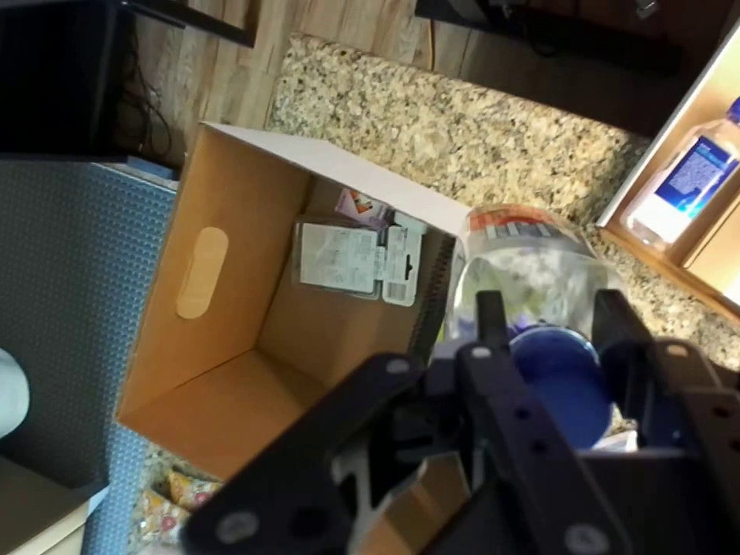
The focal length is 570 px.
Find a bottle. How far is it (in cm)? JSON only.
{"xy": [684, 183], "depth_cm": 58.8}
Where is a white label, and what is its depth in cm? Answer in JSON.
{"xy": [339, 249], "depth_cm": 73.4}
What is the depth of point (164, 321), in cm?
57.1
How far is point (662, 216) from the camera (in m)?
0.60
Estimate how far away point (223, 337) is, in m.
0.70
